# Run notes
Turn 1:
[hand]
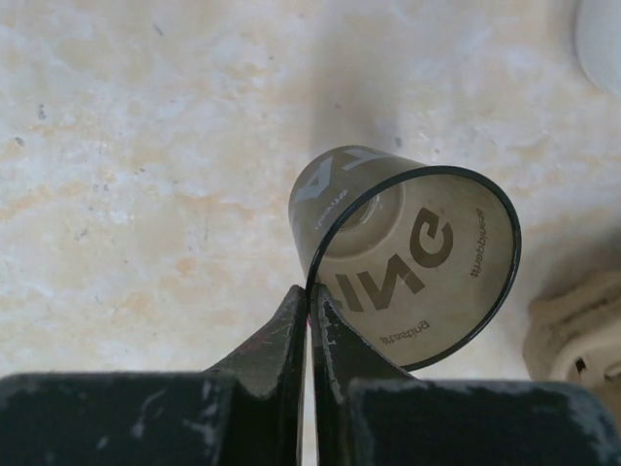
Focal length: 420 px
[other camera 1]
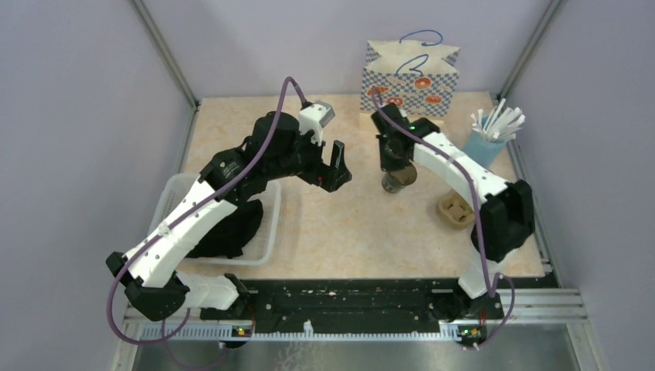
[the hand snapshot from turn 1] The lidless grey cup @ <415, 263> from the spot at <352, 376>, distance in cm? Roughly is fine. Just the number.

13

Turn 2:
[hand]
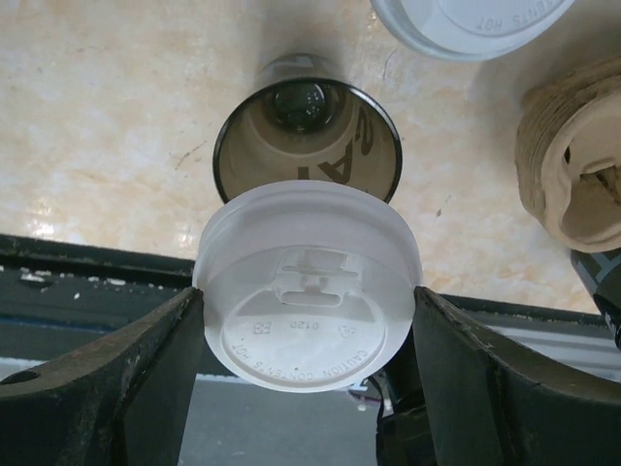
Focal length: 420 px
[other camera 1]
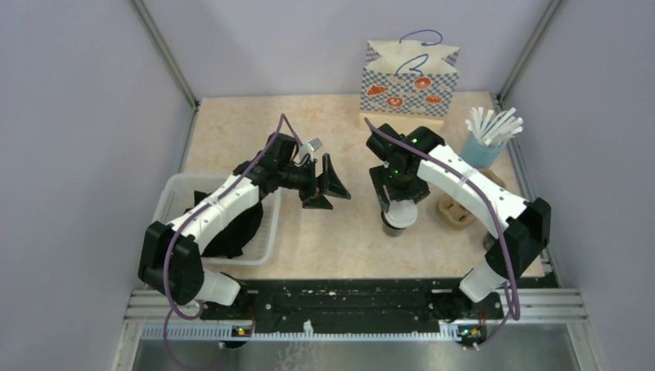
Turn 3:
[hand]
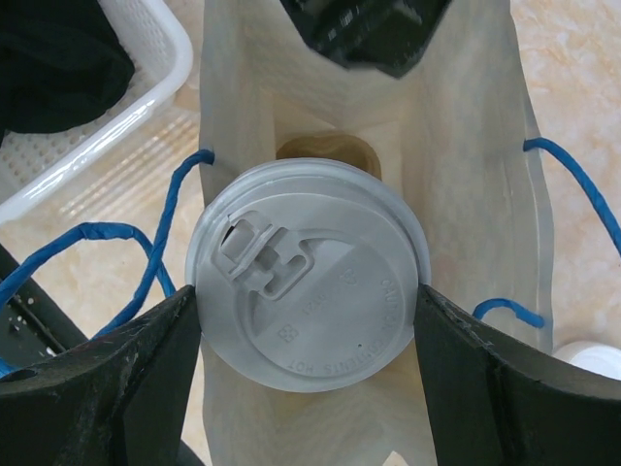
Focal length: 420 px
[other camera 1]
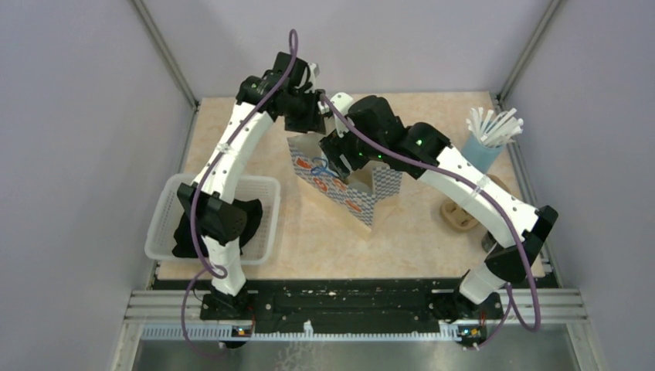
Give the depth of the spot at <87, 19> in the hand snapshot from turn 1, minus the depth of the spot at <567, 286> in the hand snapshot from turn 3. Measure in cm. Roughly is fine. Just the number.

-20

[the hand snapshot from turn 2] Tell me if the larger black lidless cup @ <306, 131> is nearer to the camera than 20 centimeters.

no

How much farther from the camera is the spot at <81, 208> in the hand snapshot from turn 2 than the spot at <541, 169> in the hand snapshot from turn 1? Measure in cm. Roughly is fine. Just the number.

4

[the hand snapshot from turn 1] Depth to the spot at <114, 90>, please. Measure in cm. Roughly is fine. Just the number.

26

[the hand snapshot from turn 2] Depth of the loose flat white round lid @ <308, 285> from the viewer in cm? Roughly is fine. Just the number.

13

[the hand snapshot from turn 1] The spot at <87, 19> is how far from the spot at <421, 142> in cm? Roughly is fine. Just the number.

21

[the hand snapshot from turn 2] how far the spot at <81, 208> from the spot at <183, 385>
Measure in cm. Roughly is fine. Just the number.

25

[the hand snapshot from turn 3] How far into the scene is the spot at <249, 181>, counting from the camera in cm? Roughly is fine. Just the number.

14

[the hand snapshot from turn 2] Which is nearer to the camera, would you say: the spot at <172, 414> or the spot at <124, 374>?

spot at <124, 374>

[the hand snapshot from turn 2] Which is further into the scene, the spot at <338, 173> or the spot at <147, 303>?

spot at <147, 303>

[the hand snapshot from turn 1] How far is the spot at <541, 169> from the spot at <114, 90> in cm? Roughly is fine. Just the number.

28

